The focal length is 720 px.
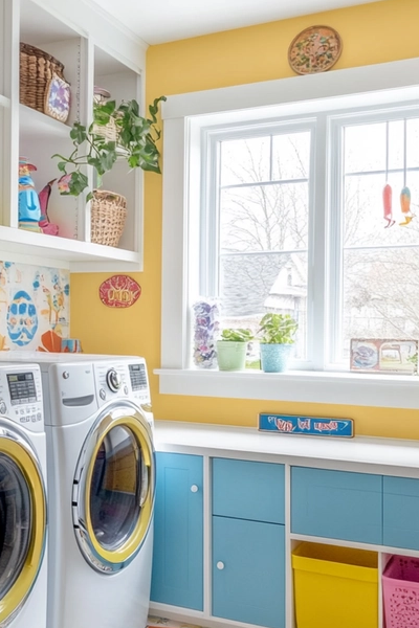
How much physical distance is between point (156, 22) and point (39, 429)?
203 centimetres

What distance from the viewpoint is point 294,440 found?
296 centimetres

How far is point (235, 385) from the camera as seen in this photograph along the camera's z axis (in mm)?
3256

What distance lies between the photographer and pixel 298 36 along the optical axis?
10.8 feet

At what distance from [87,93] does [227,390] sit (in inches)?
55.3

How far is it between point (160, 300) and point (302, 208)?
767 millimetres

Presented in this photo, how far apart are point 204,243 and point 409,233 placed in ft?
3.05

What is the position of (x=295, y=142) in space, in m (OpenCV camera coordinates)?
(0.38, -0.76, 3.40)

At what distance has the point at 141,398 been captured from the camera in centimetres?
268

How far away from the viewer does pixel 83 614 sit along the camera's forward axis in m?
2.28

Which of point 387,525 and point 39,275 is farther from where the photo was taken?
point 39,275

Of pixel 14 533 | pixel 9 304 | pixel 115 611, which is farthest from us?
pixel 9 304

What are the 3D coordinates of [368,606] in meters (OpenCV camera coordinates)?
(0.57, 1.04, 2.52)

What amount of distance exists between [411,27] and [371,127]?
0.40 meters

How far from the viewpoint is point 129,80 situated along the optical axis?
3.61 meters

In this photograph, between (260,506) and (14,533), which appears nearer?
(14,533)

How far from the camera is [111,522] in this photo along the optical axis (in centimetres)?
249

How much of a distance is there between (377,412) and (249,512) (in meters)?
0.72

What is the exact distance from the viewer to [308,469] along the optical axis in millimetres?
2610

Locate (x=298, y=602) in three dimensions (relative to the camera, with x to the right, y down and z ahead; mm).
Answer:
(331, 1071, 2617)

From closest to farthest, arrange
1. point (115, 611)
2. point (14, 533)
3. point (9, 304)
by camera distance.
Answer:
point (14, 533), point (115, 611), point (9, 304)

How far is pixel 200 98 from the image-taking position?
3416 millimetres

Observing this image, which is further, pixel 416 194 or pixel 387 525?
pixel 416 194
